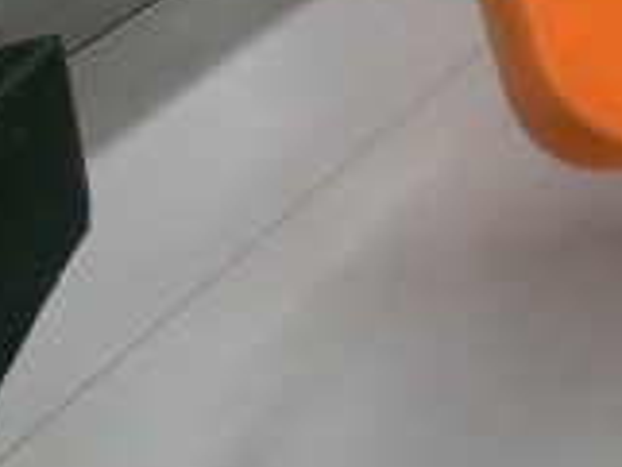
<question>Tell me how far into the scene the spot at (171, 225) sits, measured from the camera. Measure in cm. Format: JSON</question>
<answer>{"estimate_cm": 20.9}</answer>
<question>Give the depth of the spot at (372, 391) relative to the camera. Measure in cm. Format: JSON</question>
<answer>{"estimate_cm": 19.7}</answer>
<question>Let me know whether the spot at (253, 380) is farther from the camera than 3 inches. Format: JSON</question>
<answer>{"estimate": true}</answer>
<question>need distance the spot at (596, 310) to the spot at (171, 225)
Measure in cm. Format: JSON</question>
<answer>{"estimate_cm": 10.9}</answer>
